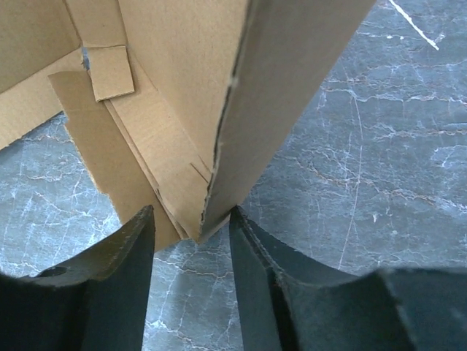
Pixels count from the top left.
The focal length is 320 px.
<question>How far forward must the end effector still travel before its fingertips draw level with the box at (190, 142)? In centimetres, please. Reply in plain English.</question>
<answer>In the gripper's forward direction, the gap from the tips to the box at (190, 142) measures 5.1 cm.</answer>
